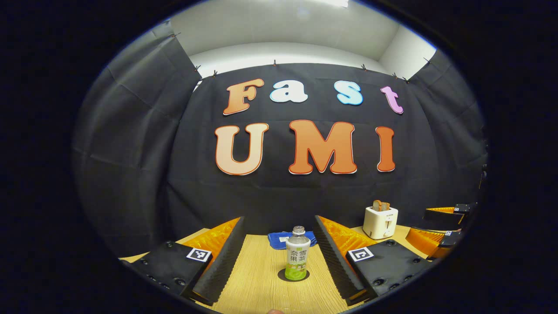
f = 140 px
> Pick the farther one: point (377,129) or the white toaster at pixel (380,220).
point (377,129)
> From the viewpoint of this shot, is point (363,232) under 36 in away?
yes
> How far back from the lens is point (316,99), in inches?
29.3 in
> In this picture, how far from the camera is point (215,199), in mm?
620 mm
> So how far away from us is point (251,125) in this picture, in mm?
719 mm
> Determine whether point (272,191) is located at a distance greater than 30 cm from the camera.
yes
